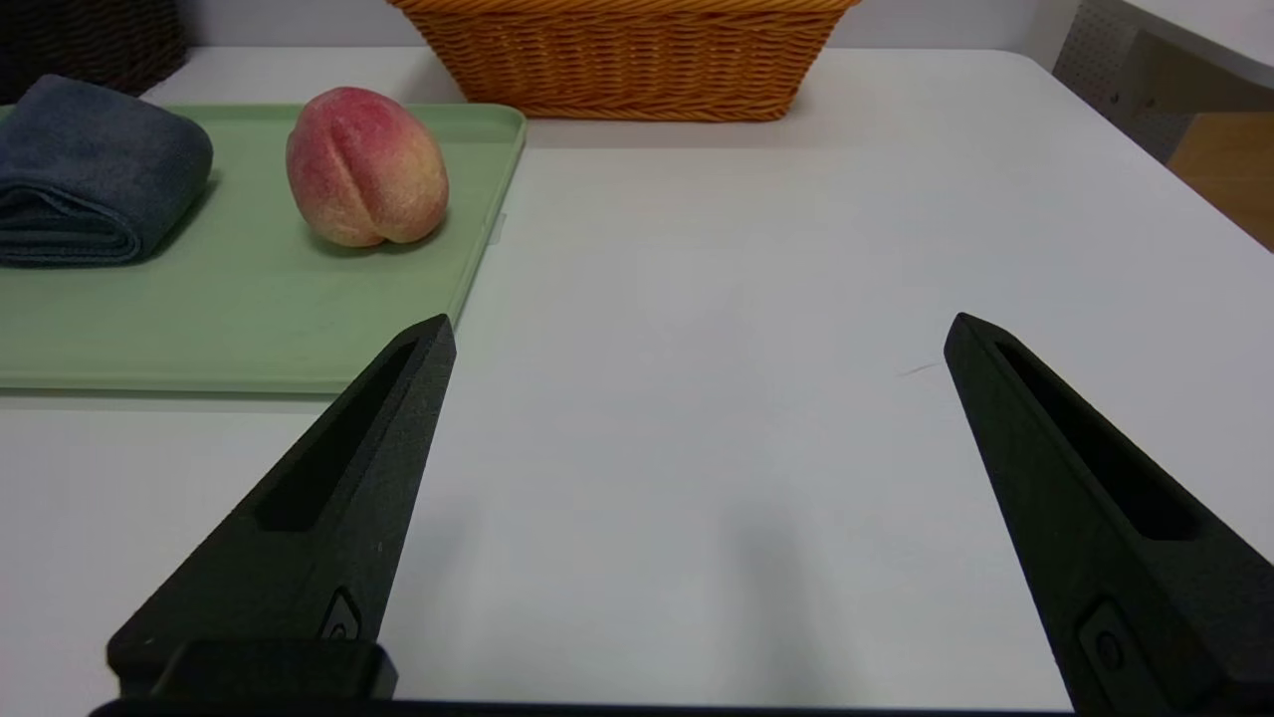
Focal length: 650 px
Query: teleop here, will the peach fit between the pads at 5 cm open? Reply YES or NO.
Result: NO
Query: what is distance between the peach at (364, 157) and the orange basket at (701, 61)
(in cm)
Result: 22.7 cm
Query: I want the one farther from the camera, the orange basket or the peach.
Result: Looks like the orange basket.
